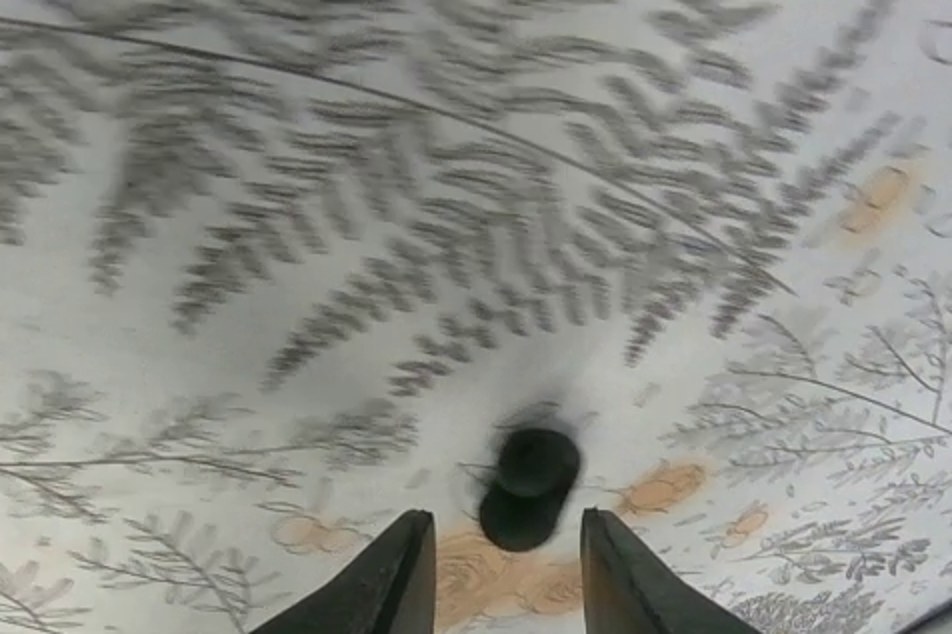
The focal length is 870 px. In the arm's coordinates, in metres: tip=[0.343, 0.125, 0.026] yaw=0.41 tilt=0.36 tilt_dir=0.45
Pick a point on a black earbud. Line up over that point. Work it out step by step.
Black earbud: pixel (537, 473)
Spot straight below the gripper: (466, 436)
Error right in the picture ≈ 0.013 m
Error up in the picture ≈ -0.012 m
Picture right, in the arm's axes = (cos(yaw), sin(yaw)) = (cos(0.41), sin(0.41)) = (0.917, 0.399)
Picture up, in the arm's axes = (-sin(yaw), cos(yaw)) = (-0.399, 0.917)
Move = error right × picture right + error up × picture up = 0.013 × (0.917, 0.399) + (-0.012) × (-0.399, 0.917) = (0.017, -0.006) m
Target = tip + move = (0.343, 0.125) + (0.017, -0.006) = (0.360, 0.119) m
Length of the move = √(0.017² + (-0.006)²) = 0.018 m
Lined up before the move (within 0.02 m)? 0.018 < 0.02, so yes
